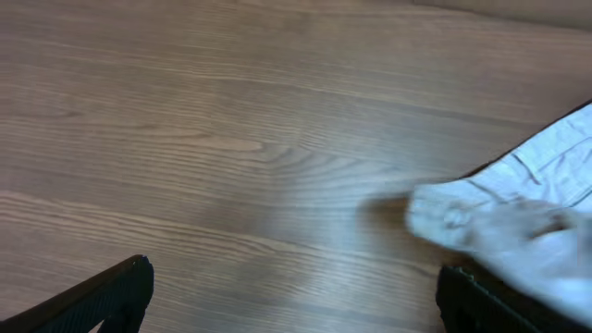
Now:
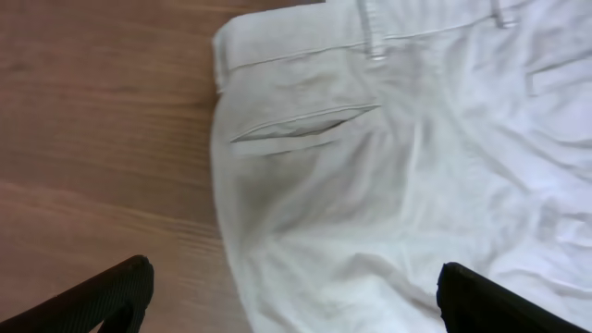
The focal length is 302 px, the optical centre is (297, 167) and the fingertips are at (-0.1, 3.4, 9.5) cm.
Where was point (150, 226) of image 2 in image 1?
[152, 229]
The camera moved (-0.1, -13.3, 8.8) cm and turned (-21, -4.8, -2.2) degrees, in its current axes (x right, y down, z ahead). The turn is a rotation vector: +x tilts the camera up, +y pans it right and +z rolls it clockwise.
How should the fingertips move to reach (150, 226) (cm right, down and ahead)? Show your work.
Match in image 1: (152, 229)
Lens distortion: small
Without the rotation = (152, 229) rotated by (21, 4.8, 2.2) degrees = (183, 112)
Shift in y = 112 - 226 = -114 px
Pixels from centre = 112 - 167 = -55 px
Depth = (focal length * move down - pixels from centre * move ahead) / shift = (302 * (-13.3) - (-55) * 8.8) / (-114) = (-4016.6 - (-484)) / (-114) = -3532.6 / (-114) = 31.0 cm
Right of the camera ~ -15.3 cm
Down from the camera ~ 6.1 cm
From the fingertips = (right, down, depth) - fingertips = (-15.3, 6.1, 31.0) - (-0.1, 3.4, 9.5) = (-15.2, 2.7, 21.5) cm
Between the fingers? no
